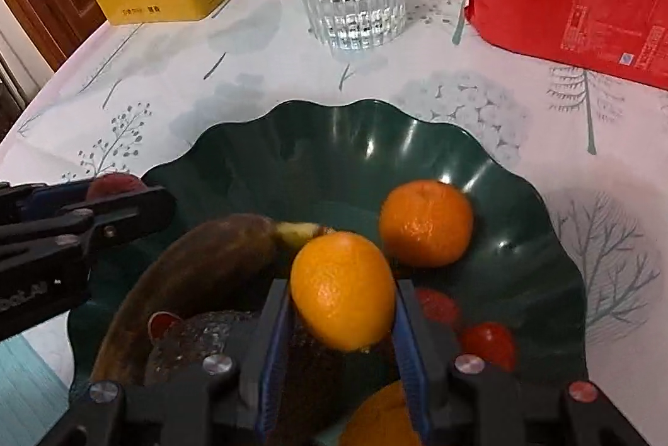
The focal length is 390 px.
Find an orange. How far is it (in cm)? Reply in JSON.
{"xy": [343, 290], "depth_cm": 10.3}
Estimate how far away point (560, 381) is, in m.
0.118
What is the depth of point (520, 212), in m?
0.159
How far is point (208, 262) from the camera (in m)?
0.158
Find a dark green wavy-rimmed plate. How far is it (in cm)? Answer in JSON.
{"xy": [522, 261], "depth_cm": 15.2}
